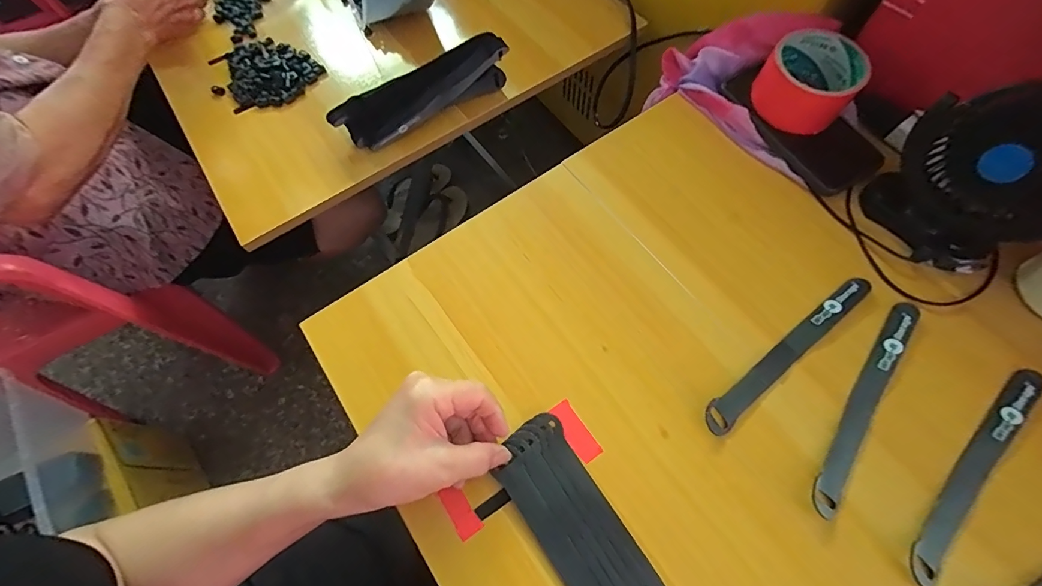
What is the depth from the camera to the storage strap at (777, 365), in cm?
35.8
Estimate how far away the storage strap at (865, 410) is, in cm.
33.8
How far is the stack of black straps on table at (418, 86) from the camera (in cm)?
52.7
